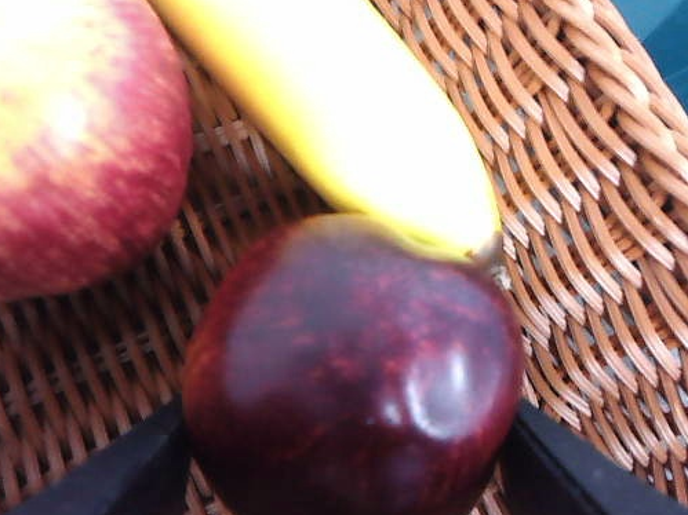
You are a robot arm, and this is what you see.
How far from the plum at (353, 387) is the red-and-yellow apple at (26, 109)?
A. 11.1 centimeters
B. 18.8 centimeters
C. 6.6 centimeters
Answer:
C
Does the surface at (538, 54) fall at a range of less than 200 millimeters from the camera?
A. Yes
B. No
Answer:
A
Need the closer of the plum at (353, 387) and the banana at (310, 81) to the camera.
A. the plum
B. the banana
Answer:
A
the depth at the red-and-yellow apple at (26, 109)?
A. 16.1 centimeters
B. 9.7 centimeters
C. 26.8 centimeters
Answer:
B
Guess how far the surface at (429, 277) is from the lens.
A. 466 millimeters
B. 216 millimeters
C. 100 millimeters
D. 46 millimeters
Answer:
C
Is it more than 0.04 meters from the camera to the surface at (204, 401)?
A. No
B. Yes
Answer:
B
